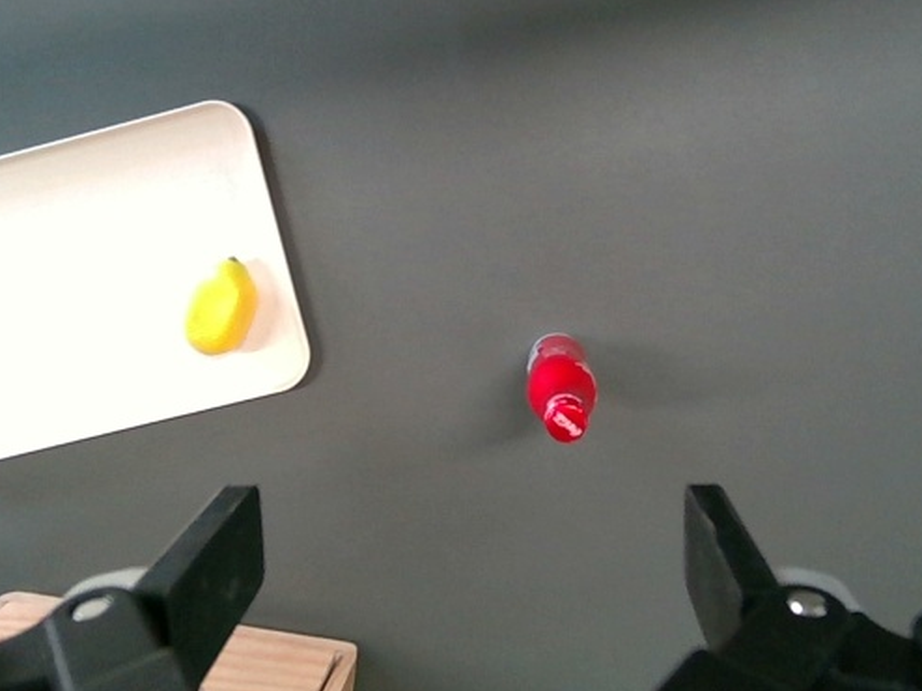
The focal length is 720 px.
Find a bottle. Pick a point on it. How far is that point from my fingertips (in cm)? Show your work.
Where the fingertips would meet: at (465, 498), depth: about 15.5 cm
Bottle: at (562, 389), depth: about 50.4 cm
Forward = object depth - fingertip depth = 50.4 - 15.5 = 34.9 cm
Right of the fingertips: about 4.6 cm
Down from the fingertips: about 4.3 cm
Total distance = sqrt(forward^2 + right^2 + down^2) = sqrt(34.9^2 + 4.6^2 + 4.3^2) = 35.5 cm
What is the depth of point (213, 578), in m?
0.120
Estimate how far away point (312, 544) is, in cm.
65.5
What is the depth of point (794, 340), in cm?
64.0
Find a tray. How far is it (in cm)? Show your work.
Position in the image: (56, 258)
Edge pixels: (49, 145), (119, 427)
Apparent size = sqrt((119 - 49)^2 + (427 - 145)^2) = 291 px
Real size: about 26.3 cm
Distance from the camera = focal length * real size / apparent size = 720 * 26.3 / 291 = 65.1 cm
